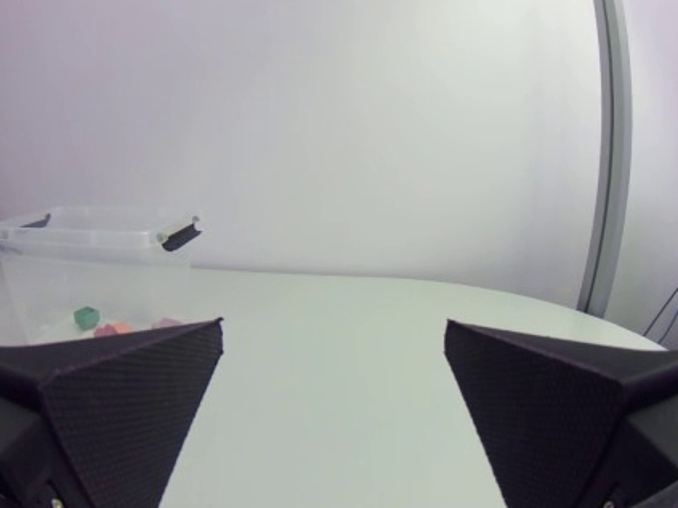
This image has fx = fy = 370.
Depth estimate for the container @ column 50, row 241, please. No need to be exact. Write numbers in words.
thirty-one centimetres

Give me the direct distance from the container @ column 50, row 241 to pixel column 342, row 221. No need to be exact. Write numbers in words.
fifty-eight centimetres

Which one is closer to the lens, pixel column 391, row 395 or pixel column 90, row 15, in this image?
pixel column 391, row 395

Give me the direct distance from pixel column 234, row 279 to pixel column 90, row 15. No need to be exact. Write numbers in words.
seventy-nine centimetres

